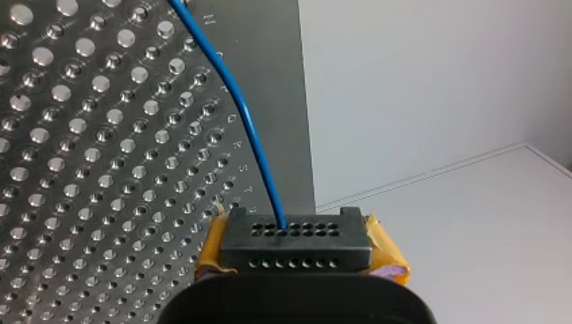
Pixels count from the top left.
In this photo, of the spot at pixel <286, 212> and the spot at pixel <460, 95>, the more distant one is the spot at pixel <460, 95>.
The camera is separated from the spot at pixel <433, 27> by 106.2 cm.
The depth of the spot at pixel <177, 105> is 23.5 cm.
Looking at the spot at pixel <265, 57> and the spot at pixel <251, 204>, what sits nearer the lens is the spot at pixel <265, 57>.
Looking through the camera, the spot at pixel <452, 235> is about 114.1 cm away.
